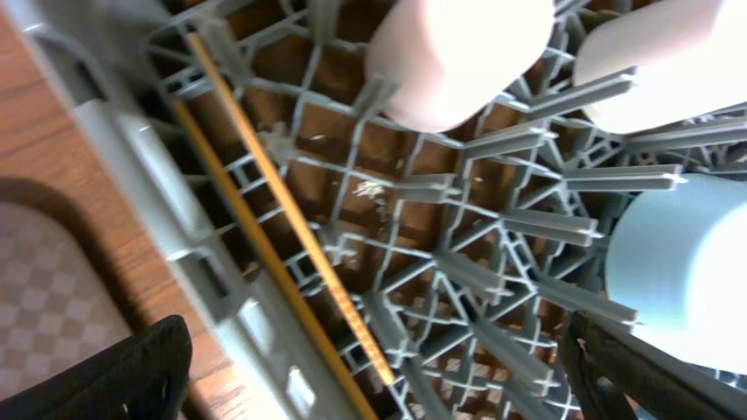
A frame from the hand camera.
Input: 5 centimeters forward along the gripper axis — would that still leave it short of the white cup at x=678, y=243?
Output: Yes
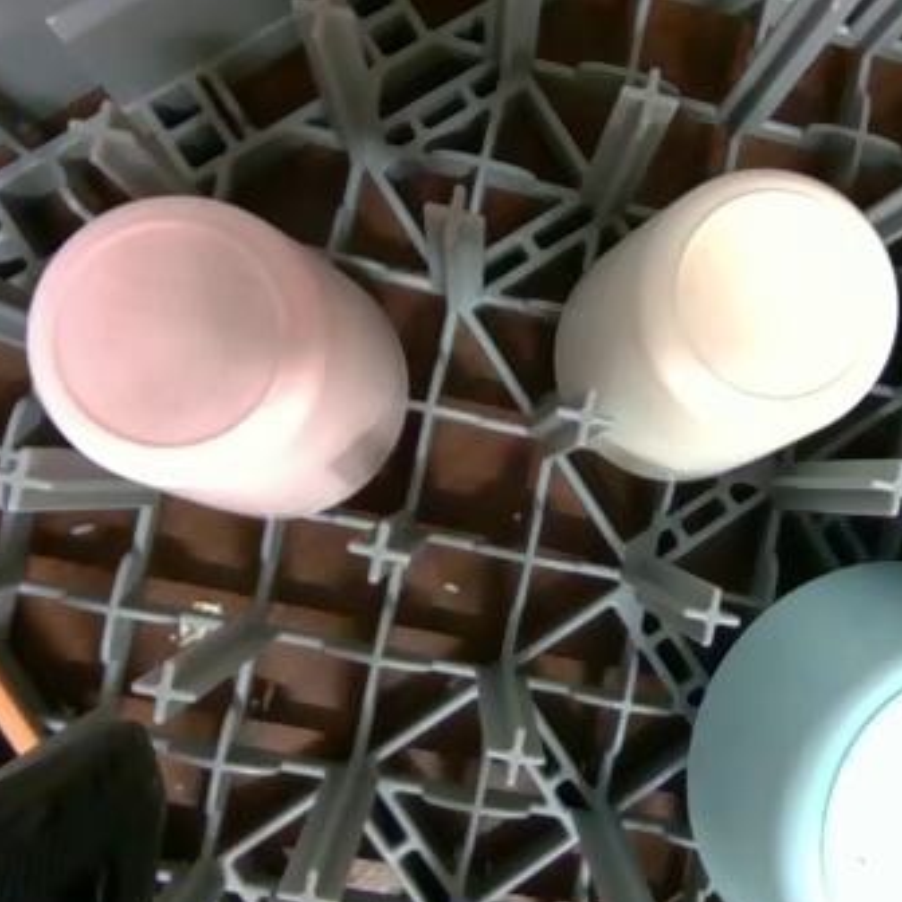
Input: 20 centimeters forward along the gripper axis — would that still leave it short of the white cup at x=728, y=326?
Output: No
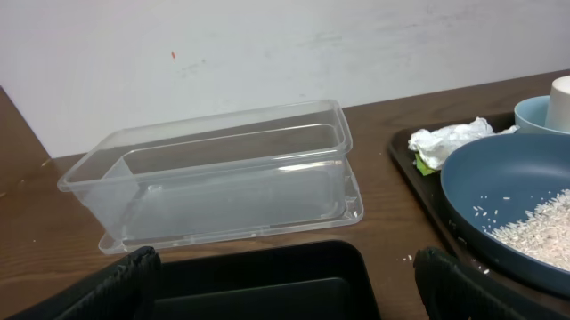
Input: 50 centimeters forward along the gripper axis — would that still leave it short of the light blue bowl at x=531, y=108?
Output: No
